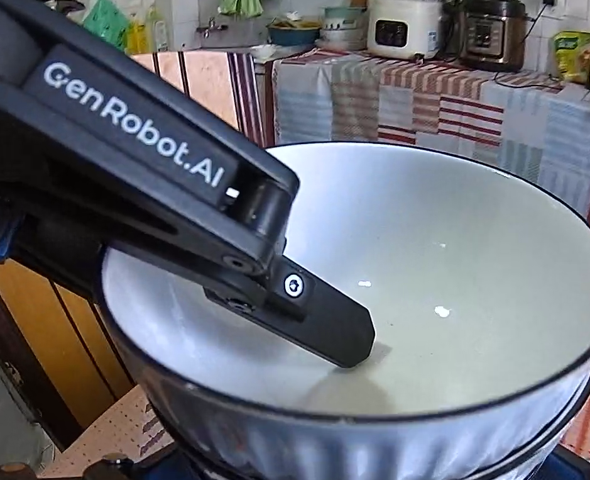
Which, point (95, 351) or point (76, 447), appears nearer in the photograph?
point (76, 447)

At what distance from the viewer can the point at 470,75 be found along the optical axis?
1.204m

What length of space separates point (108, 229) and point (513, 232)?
10.6 cm

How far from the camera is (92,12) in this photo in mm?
1917

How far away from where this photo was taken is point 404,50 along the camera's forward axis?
138.3 cm

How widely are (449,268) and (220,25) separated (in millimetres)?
2297

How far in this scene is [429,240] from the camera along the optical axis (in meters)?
0.144

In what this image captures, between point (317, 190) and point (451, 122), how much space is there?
119.2cm

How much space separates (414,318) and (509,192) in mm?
49

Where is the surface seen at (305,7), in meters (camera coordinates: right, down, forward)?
(0.011, -0.992, 1.818)

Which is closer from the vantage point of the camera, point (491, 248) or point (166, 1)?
point (491, 248)

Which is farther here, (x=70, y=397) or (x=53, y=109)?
(x=70, y=397)

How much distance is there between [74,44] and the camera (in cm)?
5.9

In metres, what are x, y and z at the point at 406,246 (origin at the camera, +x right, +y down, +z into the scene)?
(0.035, 0.002, 0.147)

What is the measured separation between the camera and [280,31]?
1702 millimetres

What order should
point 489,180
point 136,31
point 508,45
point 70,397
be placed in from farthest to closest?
point 136,31 > point 508,45 > point 70,397 > point 489,180

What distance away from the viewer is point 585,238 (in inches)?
4.00

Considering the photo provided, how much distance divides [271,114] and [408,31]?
0.545 metres

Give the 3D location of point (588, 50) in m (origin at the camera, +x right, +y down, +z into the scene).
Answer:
(0.868, -0.643, 1.172)

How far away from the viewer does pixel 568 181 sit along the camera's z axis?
3.485 ft

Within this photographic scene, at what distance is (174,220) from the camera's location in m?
0.069

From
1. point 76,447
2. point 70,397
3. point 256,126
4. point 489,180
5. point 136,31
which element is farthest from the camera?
point 136,31

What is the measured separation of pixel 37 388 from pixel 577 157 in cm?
120.4
